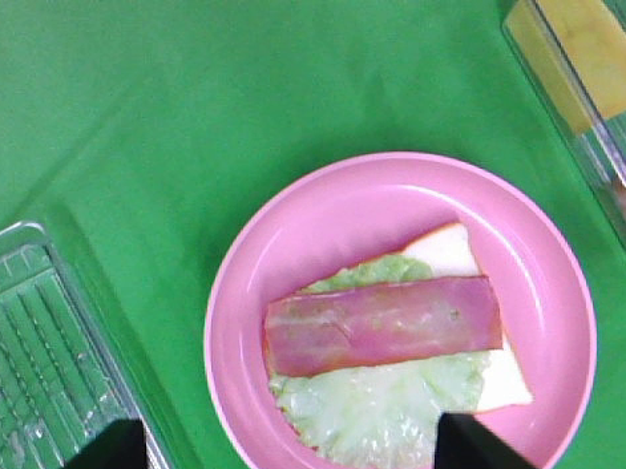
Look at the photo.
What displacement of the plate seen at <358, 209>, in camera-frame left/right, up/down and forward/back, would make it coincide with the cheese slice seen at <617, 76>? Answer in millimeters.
117 right / 56 up / 53 back
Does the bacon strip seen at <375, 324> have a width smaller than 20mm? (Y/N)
N
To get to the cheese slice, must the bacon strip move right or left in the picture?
right
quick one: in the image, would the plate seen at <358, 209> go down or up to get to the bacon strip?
down
